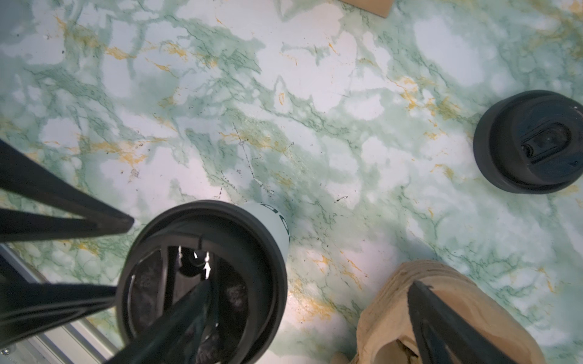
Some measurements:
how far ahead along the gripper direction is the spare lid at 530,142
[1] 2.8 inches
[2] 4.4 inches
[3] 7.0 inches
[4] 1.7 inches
2
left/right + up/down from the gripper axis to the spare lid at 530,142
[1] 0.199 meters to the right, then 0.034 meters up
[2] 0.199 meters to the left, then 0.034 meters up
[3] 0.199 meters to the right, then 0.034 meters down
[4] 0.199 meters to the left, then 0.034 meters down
1
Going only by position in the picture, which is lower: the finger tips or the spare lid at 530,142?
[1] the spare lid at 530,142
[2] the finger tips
2
